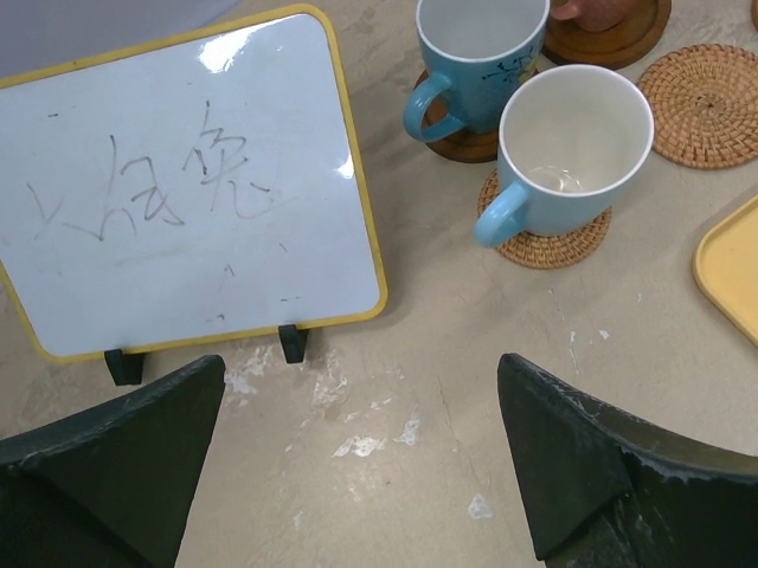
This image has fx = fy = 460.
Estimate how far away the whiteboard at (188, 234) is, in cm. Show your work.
Actual span: about 20.9 cm
Endpoints: (141, 46), (215, 338)
Apparent span = sqrt((215 - 141)^2 + (338 - 46)^2) = 301 px
Distance from the camera = focal length * actual span / apparent span = 460 * 20.9 / 301 = 31.9 cm
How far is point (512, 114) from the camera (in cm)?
27.5
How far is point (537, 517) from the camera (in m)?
0.11
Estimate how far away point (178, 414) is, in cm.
11.4
